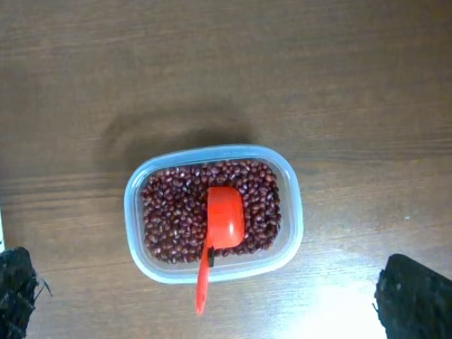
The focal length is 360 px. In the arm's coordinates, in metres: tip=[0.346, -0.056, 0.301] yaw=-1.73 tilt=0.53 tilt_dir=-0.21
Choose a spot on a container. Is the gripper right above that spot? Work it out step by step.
Container: at (238, 266)
Where the gripper would land: (204, 200)
Offset right in the picture ≈ 0.032 m
Offset up in the picture ≈ -0.059 m
Picture right, in the arm's axes = (cos(yaw), sin(yaw)) = (cos(-1.73), sin(-1.73)) = (-0.159, -0.987)
Picture up, in the arm's axes = (-sin(yaw), cos(yaw)) = (0.987, -0.159)
Move = offset right · picture right + offset up · picture up = 0.032 · (-0.159, -0.987) + (-0.059) · (0.987, -0.159) = (-0.063, -0.022) m
New position = tip + move = (0.346, -0.056) + (-0.063, -0.022) = (0.283, -0.078) m
Length of the move = √((-0.063)² + (-0.022)²) = 0.067 m
Lined up (within 0.02 m)? 0.067 ≥ 0.02, so no
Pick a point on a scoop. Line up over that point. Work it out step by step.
Scoop: at (226, 205)
Where the gripper would land: (204, 200)
Offset right in the picture ≈ 0.020 m
Offset up in the picture ≈ -0.003 m
Picture right, in the arm's axes = (cos(yaw), sin(yaw)) = (cos(-1.73), sin(-1.73)) = (-0.159, -0.987)
Picture up, in the arm's axes = (-sin(yaw), cos(yaw)) = (0.987, -0.159)
Move = offset right · picture right + offset up · picture up = 0.020 · (-0.159, -0.987) + (-0.003) · (0.987, -0.159) = (-0.006, -0.019) m
New position = tip + move = (0.346, -0.056) + (-0.006, -0.019) = (0.340, -0.075) m
Length of the move = √((-0.006)² + (-0.019)²) = 0.01992 m
Lined up to begin with (within 0.02 m)? 0.01992 < 0.02, so yes
